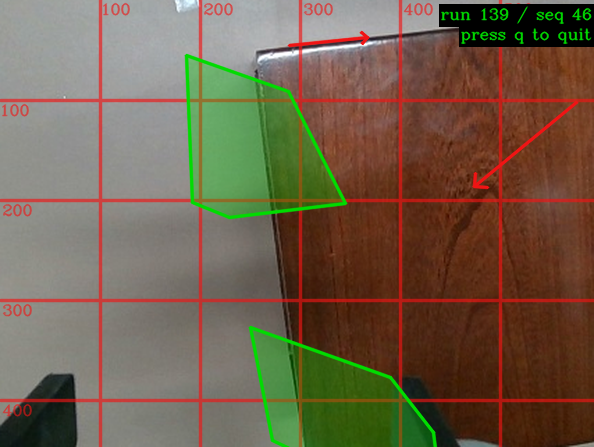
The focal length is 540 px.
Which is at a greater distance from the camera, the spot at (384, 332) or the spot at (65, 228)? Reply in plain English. The farther one is the spot at (65, 228).
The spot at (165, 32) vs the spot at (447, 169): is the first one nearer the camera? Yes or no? no
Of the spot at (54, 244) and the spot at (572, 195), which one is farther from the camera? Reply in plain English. the spot at (54, 244)
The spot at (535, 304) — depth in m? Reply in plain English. It's roughly 0.431 m from the lens.
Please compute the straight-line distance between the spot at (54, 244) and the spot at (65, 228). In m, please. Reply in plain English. Just about 0.023 m.
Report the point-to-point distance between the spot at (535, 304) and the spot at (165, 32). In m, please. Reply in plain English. About 0.429 m, straight-line.
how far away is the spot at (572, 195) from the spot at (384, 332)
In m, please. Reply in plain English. Somewhere around 0.174 m.
